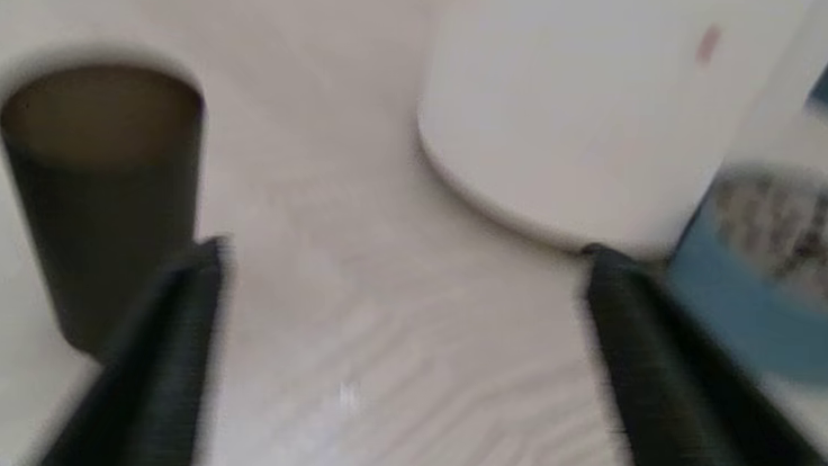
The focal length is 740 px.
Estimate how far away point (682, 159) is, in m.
0.364
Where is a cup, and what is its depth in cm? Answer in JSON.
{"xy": [102, 194], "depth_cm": 25.8}
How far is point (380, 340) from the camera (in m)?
0.361
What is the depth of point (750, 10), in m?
0.311
